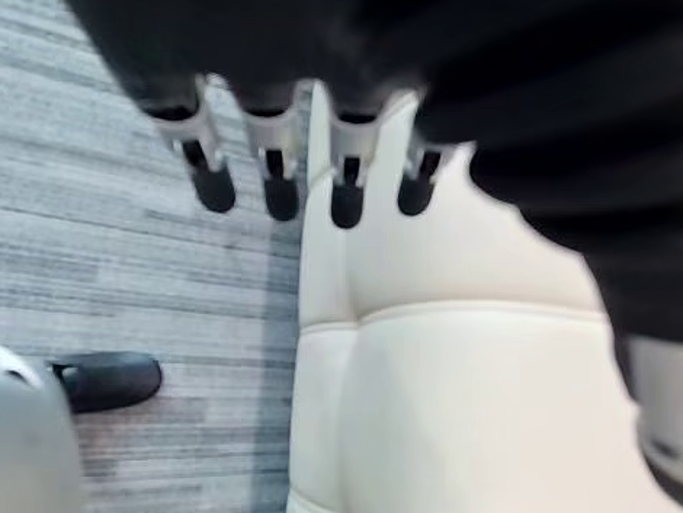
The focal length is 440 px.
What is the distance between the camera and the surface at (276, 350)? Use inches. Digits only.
24.2
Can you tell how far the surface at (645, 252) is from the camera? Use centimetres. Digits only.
8.8
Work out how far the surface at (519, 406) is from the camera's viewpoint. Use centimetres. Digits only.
29.2
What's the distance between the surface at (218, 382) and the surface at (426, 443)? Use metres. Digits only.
0.359
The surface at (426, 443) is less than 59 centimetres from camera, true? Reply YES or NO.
YES.
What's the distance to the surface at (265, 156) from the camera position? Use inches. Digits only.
6.5
